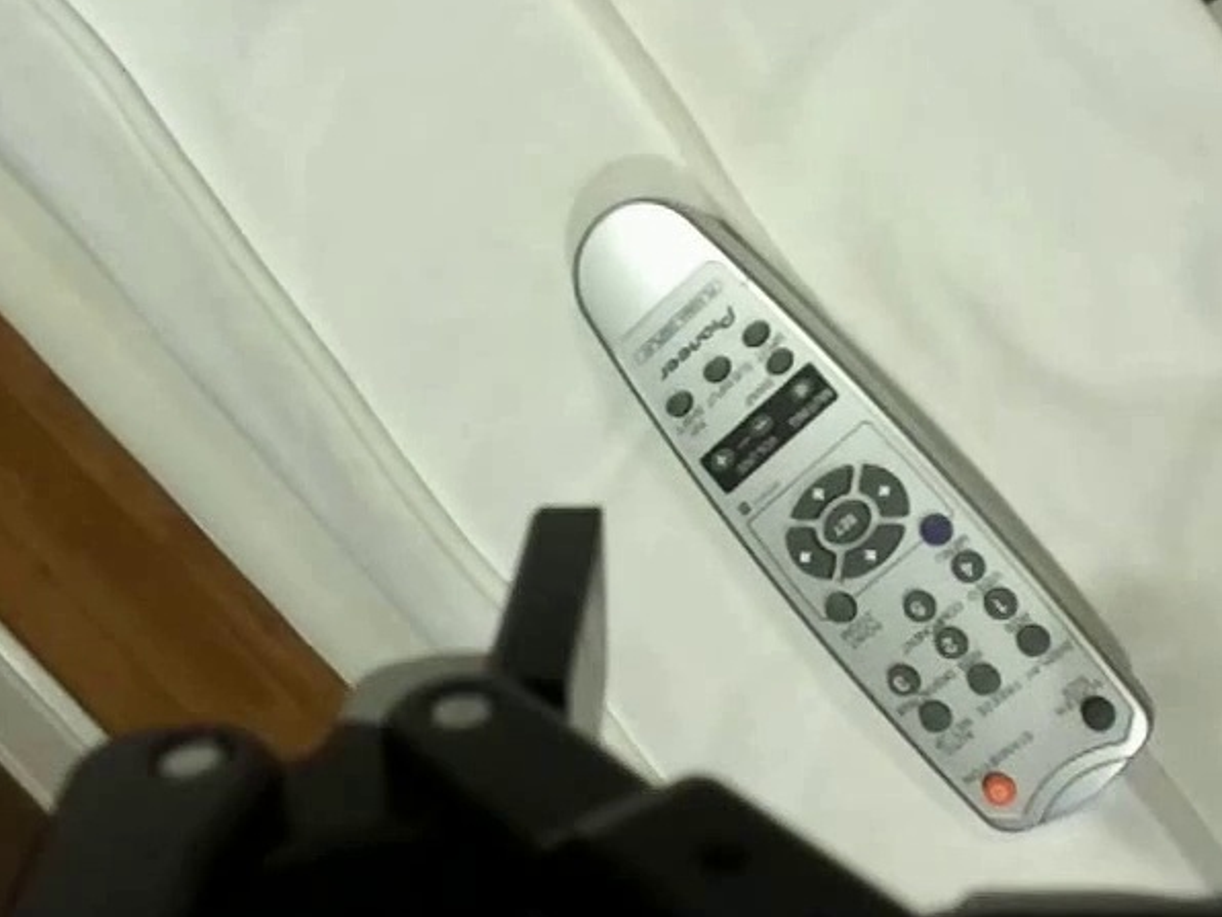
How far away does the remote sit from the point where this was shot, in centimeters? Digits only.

32.9

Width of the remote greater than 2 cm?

Yes

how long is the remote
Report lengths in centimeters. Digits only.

17.0

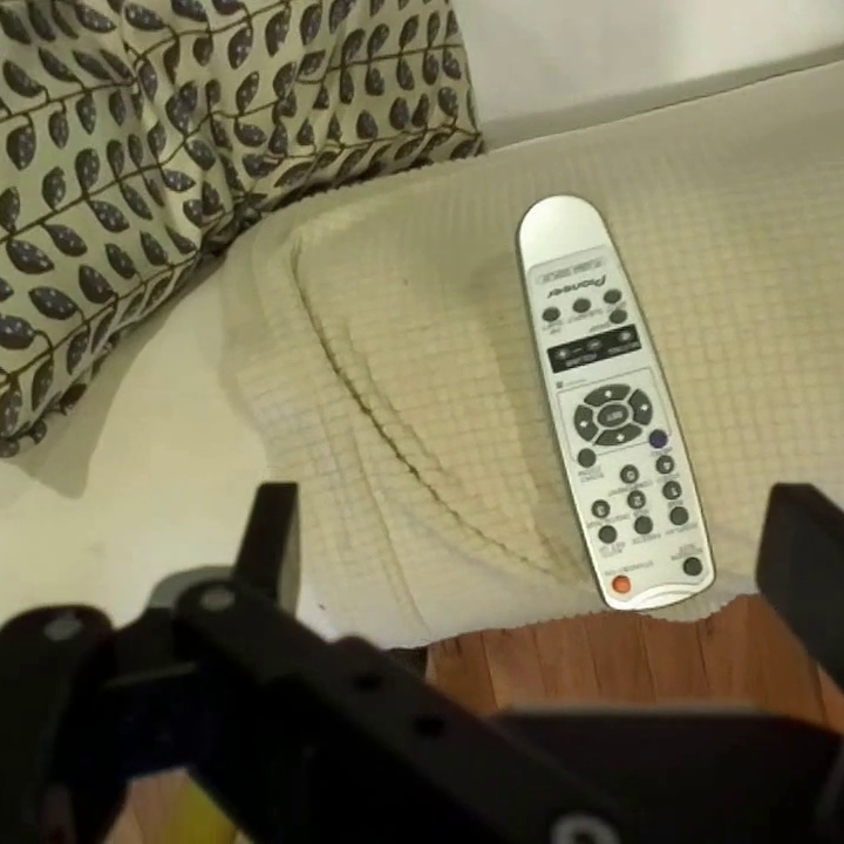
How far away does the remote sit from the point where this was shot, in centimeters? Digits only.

33.3

